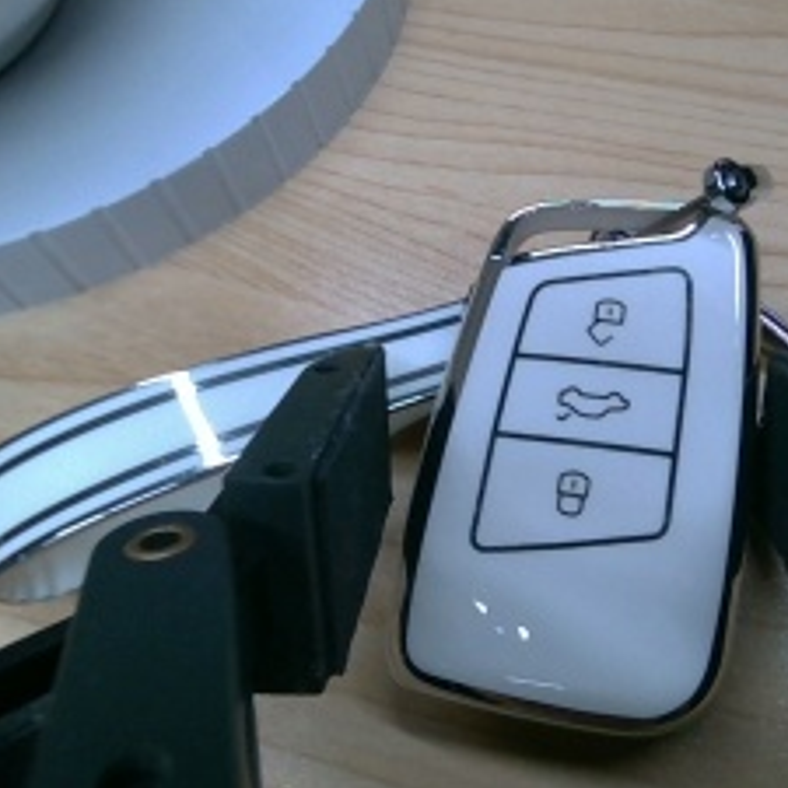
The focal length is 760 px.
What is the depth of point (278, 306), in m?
0.130
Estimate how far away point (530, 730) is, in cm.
9.8
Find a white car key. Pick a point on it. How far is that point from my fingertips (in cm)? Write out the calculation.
Where the fingertips would meet: at (570, 425), depth ≈ 11.2 cm
White car key: at (576, 513), depth ≈ 8.9 cm
Forward = object depth − fingertip depth = 8.9 − 11.2 = -2.3 cm
Right of the fingertips ≈ -0.1 cm
Down from the fingertips ≈ 0.9 cm
Distance = √(forward² + right² + down²) = √((-2.3)² + (-0.1)² + 0.9²) = 2.5 cm
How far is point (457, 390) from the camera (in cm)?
9.6
